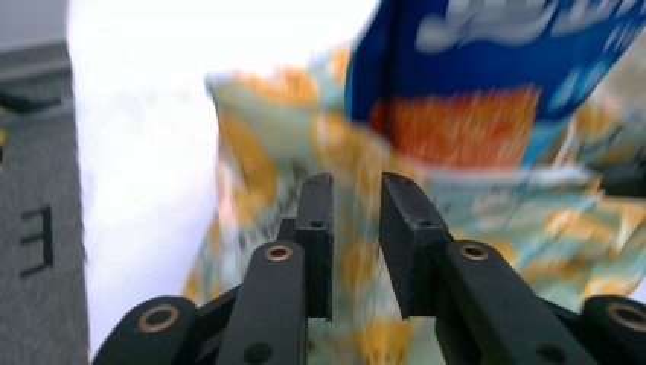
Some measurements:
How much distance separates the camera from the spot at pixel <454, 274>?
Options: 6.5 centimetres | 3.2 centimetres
6.5 centimetres
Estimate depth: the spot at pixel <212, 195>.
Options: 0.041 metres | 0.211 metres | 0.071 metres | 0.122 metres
0.211 metres
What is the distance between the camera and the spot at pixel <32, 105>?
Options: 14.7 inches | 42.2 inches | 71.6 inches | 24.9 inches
42.2 inches
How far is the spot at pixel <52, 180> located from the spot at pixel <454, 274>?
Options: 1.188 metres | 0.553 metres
1.188 metres
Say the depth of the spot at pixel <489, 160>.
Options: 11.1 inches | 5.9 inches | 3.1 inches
5.9 inches
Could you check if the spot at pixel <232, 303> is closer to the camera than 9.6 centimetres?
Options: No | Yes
Yes
